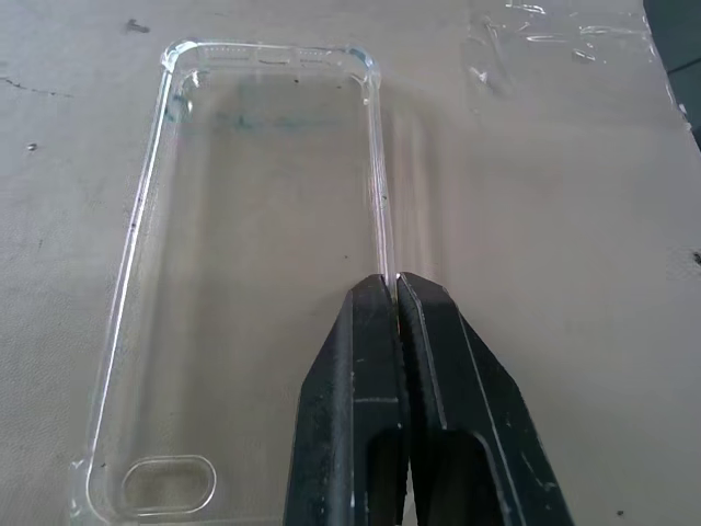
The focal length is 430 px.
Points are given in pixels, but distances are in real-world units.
- straight-line distance pixel (310, 60) to pixel (77, 339): 9.3 cm
- pixel (288, 129) vs pixel (117, 327) nearer: pixel (117, 327)
- which nearer pixel (57, 366) or pixel (199, 133): pixel (57, 366)
- lens-to-pixel (310, 60) distance: 12.3 cm
- estimated depth of pixel (54, 288): 9.3 cm
